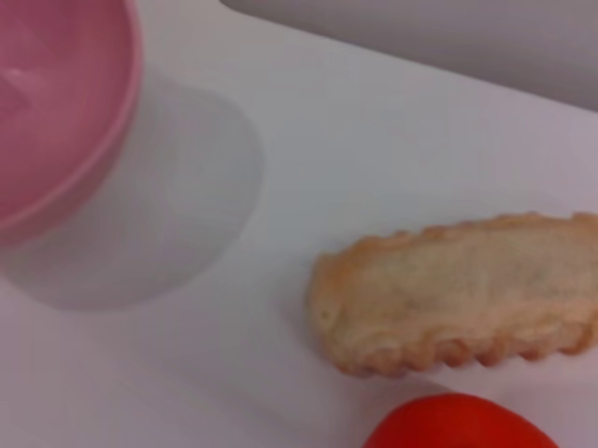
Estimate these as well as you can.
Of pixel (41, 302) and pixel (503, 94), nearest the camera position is pixel (41, 302).
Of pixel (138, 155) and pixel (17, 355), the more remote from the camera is pixel (138, 155).
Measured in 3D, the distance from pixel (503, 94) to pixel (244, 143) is 15.3 centimeters.
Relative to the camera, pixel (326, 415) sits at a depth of 22.5 centimeters.
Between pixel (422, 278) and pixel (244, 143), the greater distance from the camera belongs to pixel (244, 143).
